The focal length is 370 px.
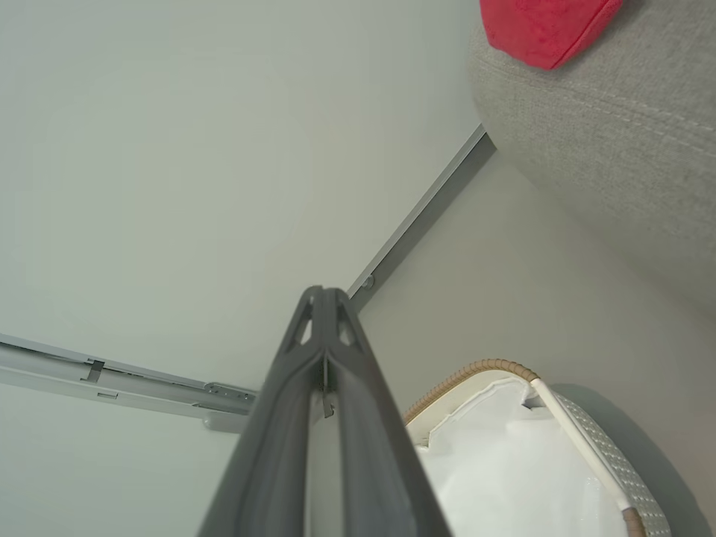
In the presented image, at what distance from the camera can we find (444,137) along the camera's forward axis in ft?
2.176

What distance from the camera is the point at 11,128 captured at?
1.494 feet

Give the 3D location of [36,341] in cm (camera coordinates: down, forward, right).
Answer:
(15.3, 66.7, -66.0)

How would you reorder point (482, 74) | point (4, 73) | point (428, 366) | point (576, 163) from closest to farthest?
point (576, 163), point (482, 74), point (4, 73), point (428, 366)

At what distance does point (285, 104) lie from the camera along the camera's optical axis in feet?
1.826

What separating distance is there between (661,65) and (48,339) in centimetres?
95.1

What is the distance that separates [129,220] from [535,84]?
24.10 inches

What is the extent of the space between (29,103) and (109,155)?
11.9 cm

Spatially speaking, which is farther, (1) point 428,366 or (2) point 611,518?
(1) point 428,366

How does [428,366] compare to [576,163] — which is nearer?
[576,163]

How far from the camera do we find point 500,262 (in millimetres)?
629

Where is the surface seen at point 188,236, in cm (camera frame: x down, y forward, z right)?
(-5.8, 63.8, -31.0)

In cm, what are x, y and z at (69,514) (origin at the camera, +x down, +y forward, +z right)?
(38.2, 49.7, -44.1)

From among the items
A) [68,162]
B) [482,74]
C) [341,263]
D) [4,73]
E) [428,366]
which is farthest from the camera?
[341,263]

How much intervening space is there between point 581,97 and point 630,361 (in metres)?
0.349

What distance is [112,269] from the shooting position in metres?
0.631

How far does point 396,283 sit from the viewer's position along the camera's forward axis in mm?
822

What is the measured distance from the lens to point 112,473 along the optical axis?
0.575 meters

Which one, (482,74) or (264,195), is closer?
(482,74)

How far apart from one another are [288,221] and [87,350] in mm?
524

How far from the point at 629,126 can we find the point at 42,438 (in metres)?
0.829

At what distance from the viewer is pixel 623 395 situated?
0.436 m

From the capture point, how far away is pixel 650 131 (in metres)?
0.187
